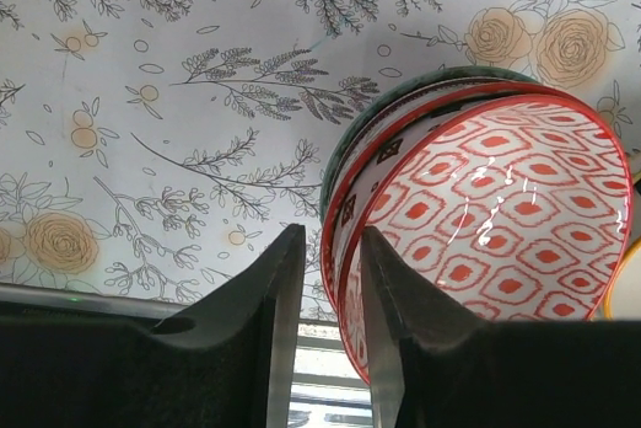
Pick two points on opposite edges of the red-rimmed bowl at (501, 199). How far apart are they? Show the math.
True size ≈ 11.1 cm
Opposite edges: (335, 263), (630, 180)
Size in the image = √((630 - 335)² + (263 - 180)²) = 306 px
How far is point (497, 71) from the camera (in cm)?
22.4
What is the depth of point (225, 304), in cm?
8.5
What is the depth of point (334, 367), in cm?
30.6
